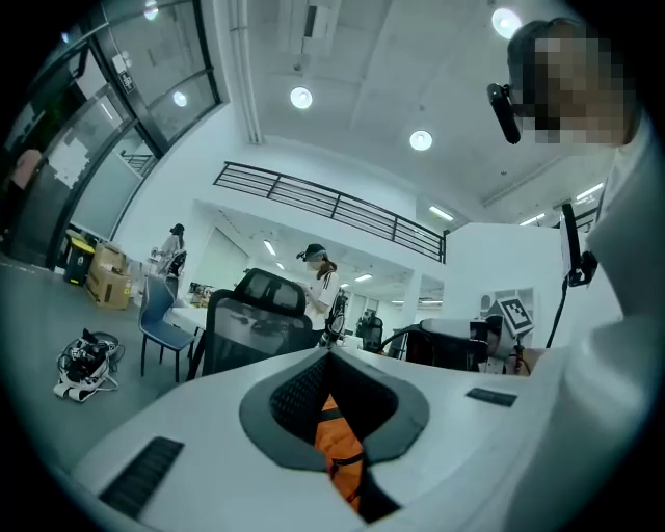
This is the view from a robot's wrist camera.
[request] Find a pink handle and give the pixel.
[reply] not in the image
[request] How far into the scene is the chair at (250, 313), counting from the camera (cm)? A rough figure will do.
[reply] 68 cm
